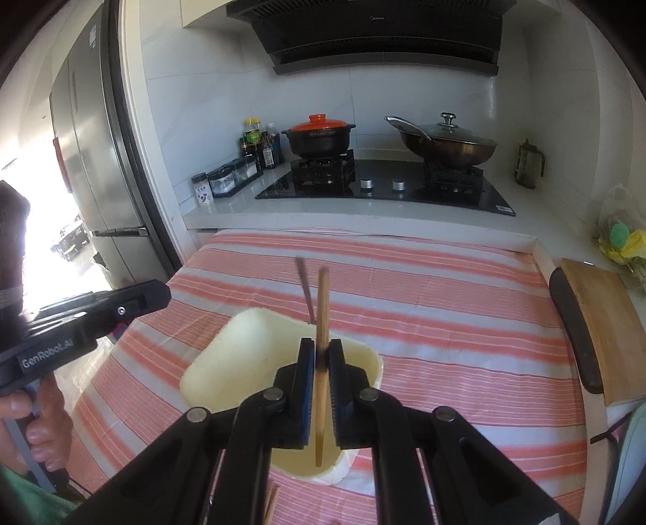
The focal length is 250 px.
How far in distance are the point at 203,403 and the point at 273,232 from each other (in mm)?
500

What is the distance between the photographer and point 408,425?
63mm

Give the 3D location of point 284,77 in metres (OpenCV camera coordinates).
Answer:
(-0.150, -0.889, 0.818)

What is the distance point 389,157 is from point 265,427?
1079mm

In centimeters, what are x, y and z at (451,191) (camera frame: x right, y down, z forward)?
(38.1, -25.1, 60.5)

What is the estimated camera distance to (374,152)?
3.084 ft

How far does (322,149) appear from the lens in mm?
711

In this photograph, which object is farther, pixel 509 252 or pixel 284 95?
pixel 284 95

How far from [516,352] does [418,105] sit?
3.093 ft

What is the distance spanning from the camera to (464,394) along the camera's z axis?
254 mm

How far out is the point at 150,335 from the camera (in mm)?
402

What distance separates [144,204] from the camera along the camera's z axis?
643mm

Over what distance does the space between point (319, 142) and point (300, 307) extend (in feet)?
1.787

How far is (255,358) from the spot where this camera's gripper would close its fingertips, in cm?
15.8

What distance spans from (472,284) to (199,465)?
48.1 centimetres

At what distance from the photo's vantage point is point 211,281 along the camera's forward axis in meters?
0.510

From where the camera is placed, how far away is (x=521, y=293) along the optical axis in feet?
1.194

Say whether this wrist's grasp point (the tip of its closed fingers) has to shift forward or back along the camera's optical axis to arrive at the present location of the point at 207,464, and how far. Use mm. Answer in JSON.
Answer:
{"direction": "back", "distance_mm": 76}

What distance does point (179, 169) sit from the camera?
0.670 m

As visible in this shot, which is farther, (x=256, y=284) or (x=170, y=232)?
(x=170, y=232)

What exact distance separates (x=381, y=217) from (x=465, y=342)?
1.078 ft

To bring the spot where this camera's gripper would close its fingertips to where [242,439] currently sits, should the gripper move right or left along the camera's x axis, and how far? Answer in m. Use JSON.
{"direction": "left", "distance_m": 0.023}

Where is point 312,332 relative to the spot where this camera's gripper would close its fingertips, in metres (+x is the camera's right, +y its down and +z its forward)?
(-0.007, 0.014, 0.102)

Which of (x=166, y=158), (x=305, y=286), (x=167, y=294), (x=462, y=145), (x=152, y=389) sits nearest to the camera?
(x=167, y=294)

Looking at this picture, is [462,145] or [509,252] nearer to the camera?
[509,252]

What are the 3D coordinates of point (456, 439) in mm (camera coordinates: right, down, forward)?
(41, 47, 54)

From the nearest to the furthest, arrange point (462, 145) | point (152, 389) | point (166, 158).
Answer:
point (152, 389) < point (462, 145) < point (166, 158)
